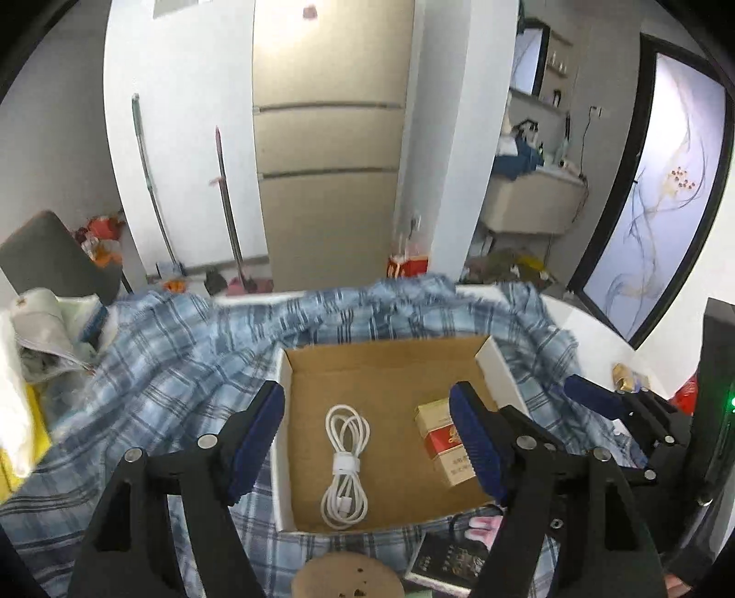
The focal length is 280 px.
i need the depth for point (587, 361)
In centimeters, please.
roughly 35 centimeters

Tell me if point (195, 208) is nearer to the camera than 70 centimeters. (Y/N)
N

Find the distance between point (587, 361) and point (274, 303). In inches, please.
roughly 19 inches

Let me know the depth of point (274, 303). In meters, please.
roughly 0.38 meters

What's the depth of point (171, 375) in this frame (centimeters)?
roughly 26 centimeters

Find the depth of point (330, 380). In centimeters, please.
roughly 30 centimeters

